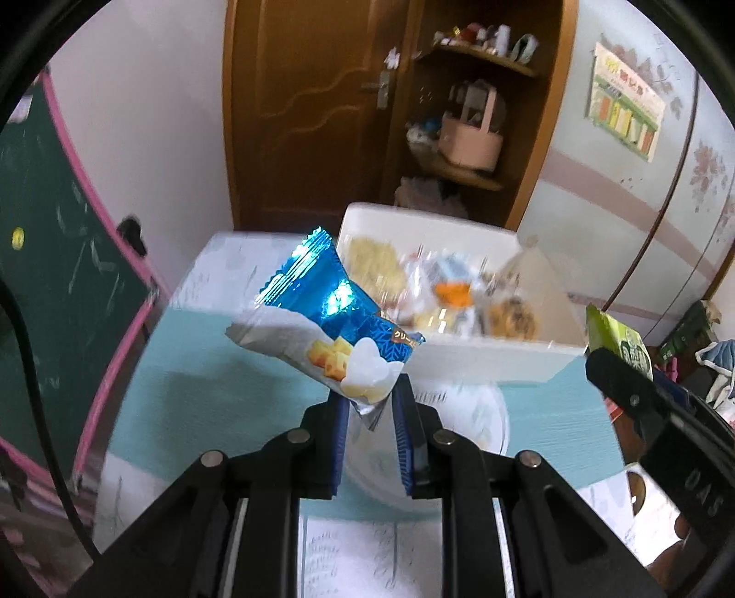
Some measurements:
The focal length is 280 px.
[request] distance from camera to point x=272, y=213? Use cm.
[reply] 147.8 centimetres
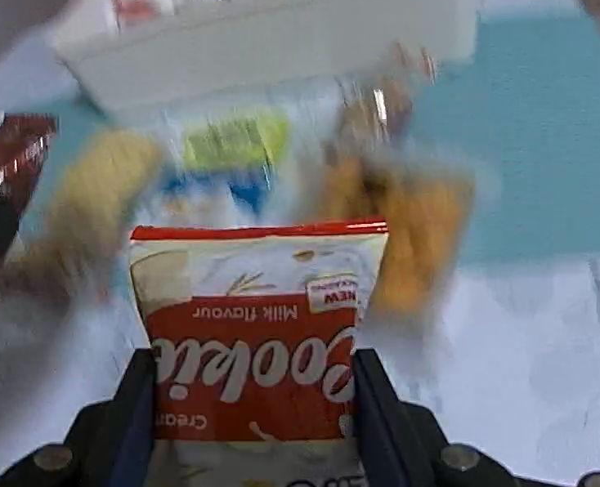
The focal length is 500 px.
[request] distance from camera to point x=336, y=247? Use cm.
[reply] 10.9 centimetres
